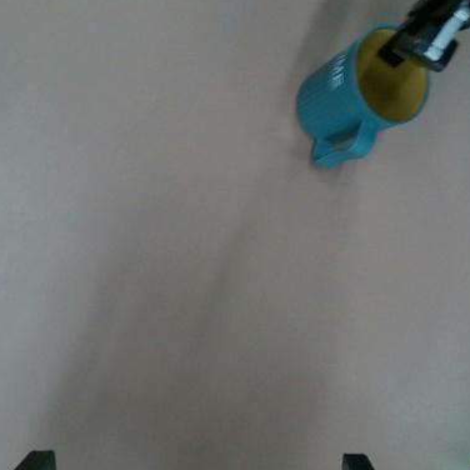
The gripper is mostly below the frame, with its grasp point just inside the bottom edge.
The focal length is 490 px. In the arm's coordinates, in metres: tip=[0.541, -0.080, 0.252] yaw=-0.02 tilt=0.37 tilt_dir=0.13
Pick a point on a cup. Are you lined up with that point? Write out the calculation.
Cup: at (356, 96)
Going straight down, the gripper lands at: (110, 345)
Error right in the image ≈ 0.188 m
Error up in the image ≈ 0.197 m
Image right, in the arm's axes = (cos(yaw), sin(yaw)) = (cos(-0.02), sin(-0.02)) = (1.000, -0.020)
Image up, in the arm's axes = (-sin(yaw), cos(yaw)) = (0.020, 1.000)
Move = error right · image right + error up · image up = 0.188 · (1.000, -0.020) + 0.197 · (0.020, 1.000) = (0.192, 0.193) m
Target = tip + move = (0.541, -0.080) + (0.192, 0.193) = (0.733, 0.113) m
Length of the move = √(0.192² + 0.193²) = 0.272 m
Lined up (within 0.02 m)? 0.272 ≥ 0.02, so no
